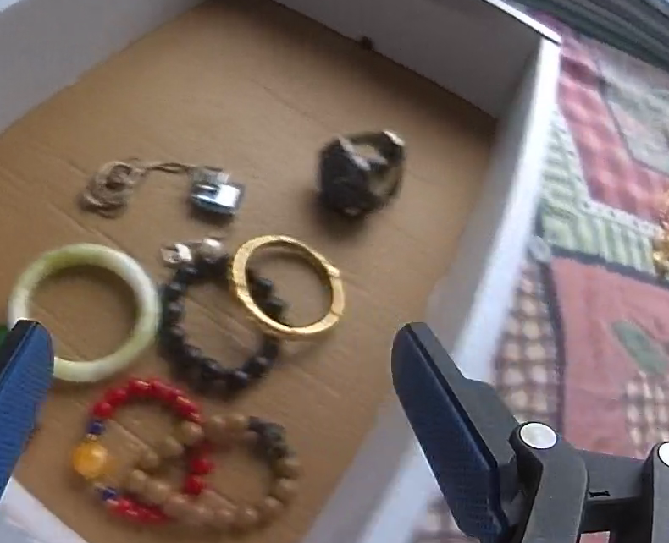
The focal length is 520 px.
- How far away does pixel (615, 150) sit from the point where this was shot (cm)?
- Estimated at 51.2 centimetres.
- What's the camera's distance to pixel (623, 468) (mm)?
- Maybe 78 millimetres.
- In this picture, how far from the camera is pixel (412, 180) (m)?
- It's 0.380 metres away.
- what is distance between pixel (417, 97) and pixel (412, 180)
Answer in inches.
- approx 4.1 inches
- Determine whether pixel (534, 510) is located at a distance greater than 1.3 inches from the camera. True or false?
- True
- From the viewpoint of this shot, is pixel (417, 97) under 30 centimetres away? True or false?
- False
